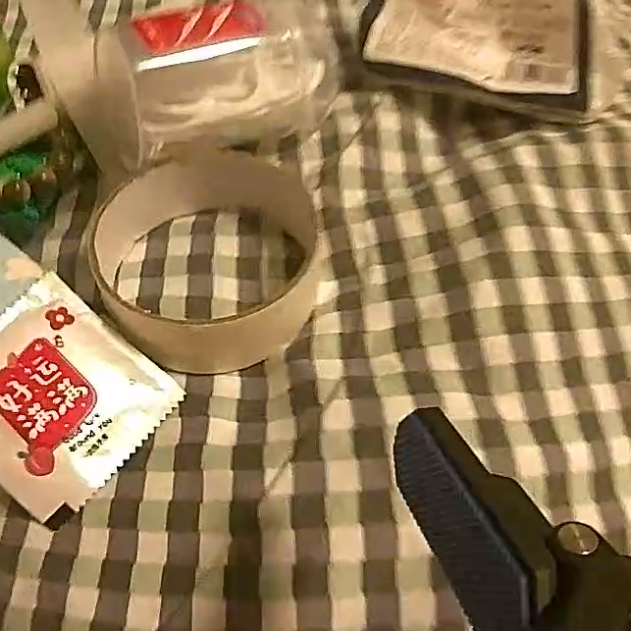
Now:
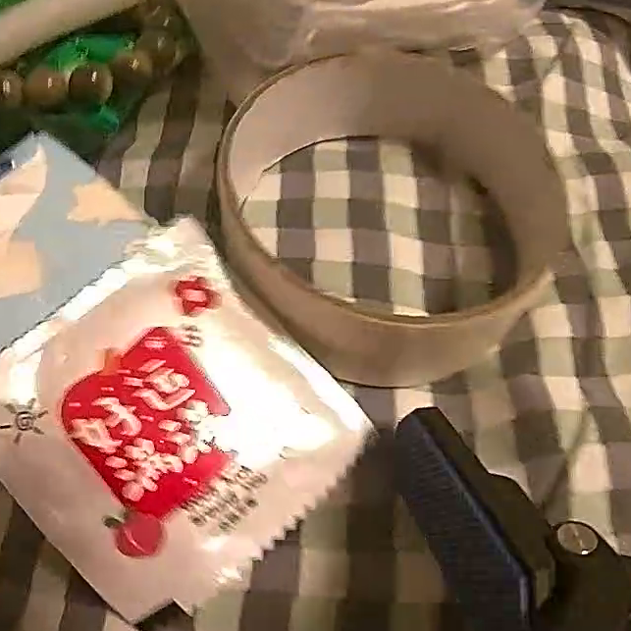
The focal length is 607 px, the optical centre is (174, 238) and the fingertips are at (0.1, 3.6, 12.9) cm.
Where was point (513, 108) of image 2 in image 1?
[309, 178]
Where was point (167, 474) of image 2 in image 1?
[51, 422]
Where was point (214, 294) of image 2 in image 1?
[70, 316]
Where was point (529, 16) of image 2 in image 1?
[330, 104]
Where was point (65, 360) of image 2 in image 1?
out of view
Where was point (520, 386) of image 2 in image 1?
[296, 366]
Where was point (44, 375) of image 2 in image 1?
out of view
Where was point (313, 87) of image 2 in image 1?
[158, 183]
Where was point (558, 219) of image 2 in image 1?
[341, 254]
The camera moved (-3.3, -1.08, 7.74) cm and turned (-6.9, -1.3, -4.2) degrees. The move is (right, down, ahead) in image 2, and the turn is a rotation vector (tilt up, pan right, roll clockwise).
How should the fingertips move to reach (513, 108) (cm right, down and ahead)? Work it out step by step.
In image 1: (309, 178)
Lens distortion: too large to triangulate
Estimated depth ~ 13.3 cm
Right of the camera ~ 8.5 cm
Down from the camera ~ -3.3 cm
Offset = (right, down, depth) - fingertips = (8.5, -3.3, 13.3) - (0.1, 3.6, 12.9) = (8.4, -6.9, 0.4) cm
Between the fingers? no
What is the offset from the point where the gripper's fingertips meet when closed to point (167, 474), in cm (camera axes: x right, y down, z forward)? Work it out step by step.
In image 1: (51, 422)
Lens distortion: large, but it has little effect on this depth
Corrected for the turn = (51, 422) rotated by (6.9, 1.3, 4.2) degrees = (58, 335)
Parallax in y = 335 - 474 = -139 px
Pixels from centre = 335 - 238 = 97 px
Depth = (focal length * move down - pixels from centre * move ahead) / parallax = (607 * (-1.08) - 97 * 7.74) / (-139) = (-655.56 - 750.78) / (-139) = -1406.34 / (-139) = 10.1 cm
Right of the camera ~ -0.1 cm
Down from the camera ~ 4.2 cm
Offset = (right, down, depth) - fingertips = (-0.1, 4.2, 10.1) - (0.1, 3.6, 12.9) = (-0.2, 0.6, -2.8) cm
Between the fingers? maybe
